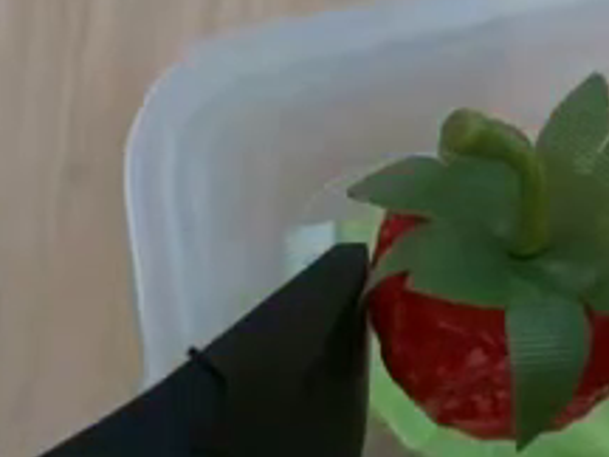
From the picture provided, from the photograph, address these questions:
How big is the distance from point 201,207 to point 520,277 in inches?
3.22

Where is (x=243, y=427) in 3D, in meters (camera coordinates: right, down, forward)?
(-0.004, 0.014, 0.066)

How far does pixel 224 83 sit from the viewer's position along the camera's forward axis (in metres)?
0.157

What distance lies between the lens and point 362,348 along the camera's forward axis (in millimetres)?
95

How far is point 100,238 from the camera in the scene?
21.0 cm

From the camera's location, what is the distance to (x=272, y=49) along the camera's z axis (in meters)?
0.158

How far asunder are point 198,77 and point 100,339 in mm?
75

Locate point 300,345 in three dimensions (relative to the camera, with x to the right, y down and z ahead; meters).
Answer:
(0.000, 0.010, 0.079)

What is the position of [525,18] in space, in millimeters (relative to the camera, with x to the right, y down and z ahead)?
(39, -37, 154)

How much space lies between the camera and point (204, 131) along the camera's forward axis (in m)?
0.158

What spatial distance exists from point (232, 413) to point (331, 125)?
142 mm

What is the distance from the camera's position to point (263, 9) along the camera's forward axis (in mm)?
210

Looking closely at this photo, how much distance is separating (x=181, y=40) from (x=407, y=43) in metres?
0.072

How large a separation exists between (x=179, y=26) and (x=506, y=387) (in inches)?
5.73

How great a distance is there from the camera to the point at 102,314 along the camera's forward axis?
0.209 meters

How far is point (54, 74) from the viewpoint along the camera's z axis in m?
0.214

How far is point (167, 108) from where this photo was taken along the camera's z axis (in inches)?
6.15

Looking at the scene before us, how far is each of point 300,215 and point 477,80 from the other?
0.162ft
